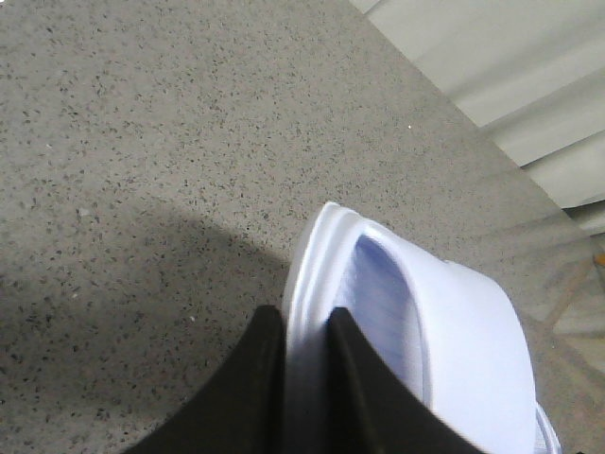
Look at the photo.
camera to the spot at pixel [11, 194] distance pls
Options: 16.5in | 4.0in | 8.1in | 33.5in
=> 8.1in
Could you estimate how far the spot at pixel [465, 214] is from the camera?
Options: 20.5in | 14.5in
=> 20.5in
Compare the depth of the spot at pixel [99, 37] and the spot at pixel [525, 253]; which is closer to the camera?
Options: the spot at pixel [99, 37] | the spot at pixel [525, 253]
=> the spot at pixel [99, 37]
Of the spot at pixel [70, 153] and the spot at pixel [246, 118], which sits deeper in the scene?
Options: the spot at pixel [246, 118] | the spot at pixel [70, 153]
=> the spot at pixel [246, 118]
